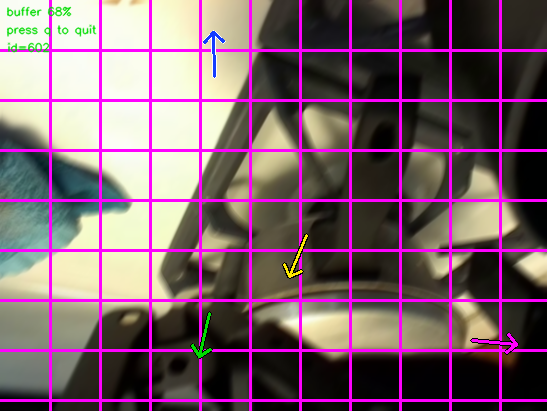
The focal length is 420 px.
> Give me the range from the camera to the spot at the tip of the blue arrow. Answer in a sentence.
The spot at the tip of the blue arrow is at a depth of 19.0 cm.
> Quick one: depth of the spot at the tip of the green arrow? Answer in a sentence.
The z-distance from the camera to the spot at the tip of the green arrow is 11.4 cm.
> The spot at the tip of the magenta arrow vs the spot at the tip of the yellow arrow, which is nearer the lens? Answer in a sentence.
Weighing the spot at the tip of the magenta arrow against the spot at the tip of the yellow arrow for camera distance, the nearer is the spot at the tip of the magenta arrow.
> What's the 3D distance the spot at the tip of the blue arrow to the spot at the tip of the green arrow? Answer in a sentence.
The distance from the spot at the tip of the blue arrow to the spot at the tip of the green arrow is 14.2 cm.
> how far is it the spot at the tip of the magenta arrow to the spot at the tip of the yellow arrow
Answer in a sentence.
A straight line from the spot at the tip of the magenta arrow to the spot at the tip of the yellow arrow would be 10.7 cm long.
